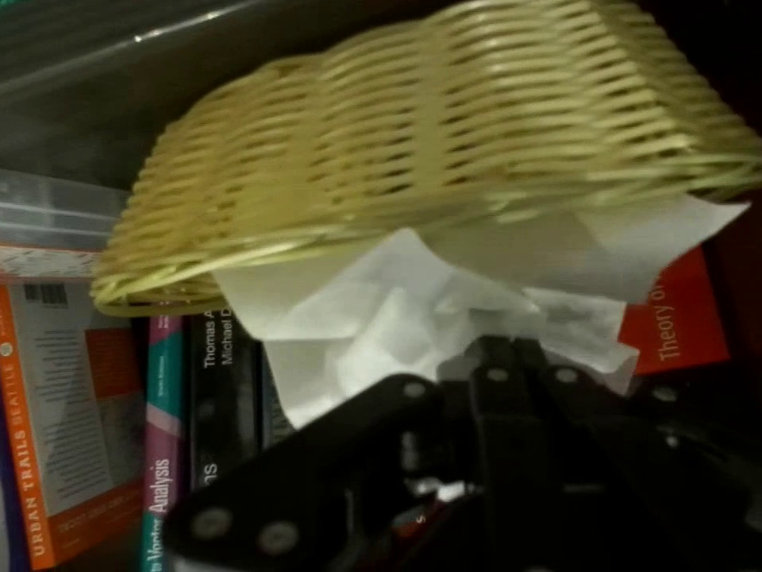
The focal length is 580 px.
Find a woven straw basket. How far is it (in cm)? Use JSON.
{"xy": [512, 110], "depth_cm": 13.7}
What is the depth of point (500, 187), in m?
0.128
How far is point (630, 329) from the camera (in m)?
0.265
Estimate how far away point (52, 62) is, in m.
0.166
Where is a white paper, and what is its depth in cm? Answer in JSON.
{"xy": [367, 312], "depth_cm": 15.9}
